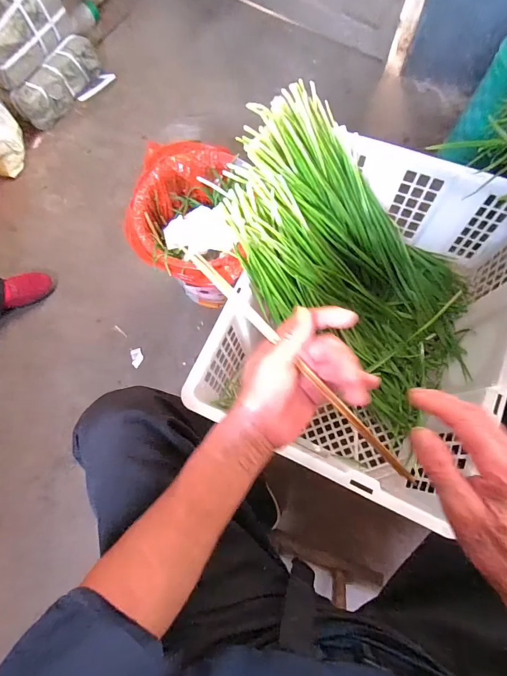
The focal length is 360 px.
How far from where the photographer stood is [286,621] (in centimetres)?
32.8

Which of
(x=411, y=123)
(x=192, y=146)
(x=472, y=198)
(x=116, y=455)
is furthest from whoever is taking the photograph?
(x=411, y=123)

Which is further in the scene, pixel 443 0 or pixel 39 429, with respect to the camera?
pixel 443 0

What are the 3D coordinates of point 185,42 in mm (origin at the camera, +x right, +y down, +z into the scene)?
(-212, -913, 1124)

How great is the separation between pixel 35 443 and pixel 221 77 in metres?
1.143

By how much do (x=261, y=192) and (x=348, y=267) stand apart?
7.52 inches

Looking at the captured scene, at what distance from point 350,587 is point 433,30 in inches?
53.03

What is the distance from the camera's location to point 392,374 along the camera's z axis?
0.554 meters

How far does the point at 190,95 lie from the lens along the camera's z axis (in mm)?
1093

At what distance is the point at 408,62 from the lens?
1.068m

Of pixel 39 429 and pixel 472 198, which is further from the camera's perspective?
pixel 39 429

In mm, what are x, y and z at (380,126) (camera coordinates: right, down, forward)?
(367, -613, 1058)

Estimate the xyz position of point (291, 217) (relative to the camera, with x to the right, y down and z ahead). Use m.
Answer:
(0.049, -0.155, 0.467)

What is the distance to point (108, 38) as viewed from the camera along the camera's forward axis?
1.187 metres

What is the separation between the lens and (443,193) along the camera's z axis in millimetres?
545

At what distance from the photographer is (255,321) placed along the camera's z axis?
486mm

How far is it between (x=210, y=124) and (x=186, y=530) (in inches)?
44.14

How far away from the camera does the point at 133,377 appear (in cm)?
84.2

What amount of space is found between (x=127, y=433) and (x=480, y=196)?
0.569m

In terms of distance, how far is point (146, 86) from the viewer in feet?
3.592

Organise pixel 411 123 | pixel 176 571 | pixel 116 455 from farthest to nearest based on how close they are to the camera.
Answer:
1. pixel 411 123
2. pixel 116 455
3. pixel 176 571

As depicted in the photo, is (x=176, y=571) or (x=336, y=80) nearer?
(x=176, y=571)

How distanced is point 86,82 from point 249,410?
1262 millimetres
